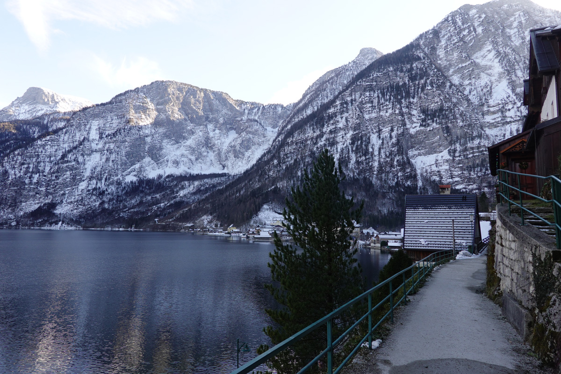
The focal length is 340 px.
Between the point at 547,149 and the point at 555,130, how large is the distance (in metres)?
0.84

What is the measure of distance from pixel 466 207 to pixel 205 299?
34257 millimetres

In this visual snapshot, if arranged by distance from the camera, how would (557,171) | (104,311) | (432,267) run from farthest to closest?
(104,311)
(432,267)
(557,171)

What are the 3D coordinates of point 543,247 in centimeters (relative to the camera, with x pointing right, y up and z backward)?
(462, -106, -604)

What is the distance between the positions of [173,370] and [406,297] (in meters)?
19.1

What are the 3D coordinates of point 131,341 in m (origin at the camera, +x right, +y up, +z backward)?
(-12.90, -13.30, -29.69)

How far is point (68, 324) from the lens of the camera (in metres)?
33.9

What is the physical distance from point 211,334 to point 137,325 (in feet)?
27.1

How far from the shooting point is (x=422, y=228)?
42344 millimetres

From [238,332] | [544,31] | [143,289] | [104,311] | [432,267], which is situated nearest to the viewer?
[544,31]

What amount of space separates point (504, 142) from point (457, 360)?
21592 mm

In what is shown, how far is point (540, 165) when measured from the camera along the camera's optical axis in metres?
14.3

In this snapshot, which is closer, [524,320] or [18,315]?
[524,320]

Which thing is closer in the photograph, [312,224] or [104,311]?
[312,224]

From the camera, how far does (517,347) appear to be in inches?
281

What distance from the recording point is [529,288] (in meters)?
6.97

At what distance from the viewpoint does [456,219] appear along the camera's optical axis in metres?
42.4

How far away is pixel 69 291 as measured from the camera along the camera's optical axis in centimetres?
4691

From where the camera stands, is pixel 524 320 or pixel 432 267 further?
pixel 432 267

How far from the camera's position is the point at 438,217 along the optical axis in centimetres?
4278

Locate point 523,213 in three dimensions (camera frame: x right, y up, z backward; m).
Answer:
(6.26, -0.69, -8.84)

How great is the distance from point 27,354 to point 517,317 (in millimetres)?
33932

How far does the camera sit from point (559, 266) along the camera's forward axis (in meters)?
5.35
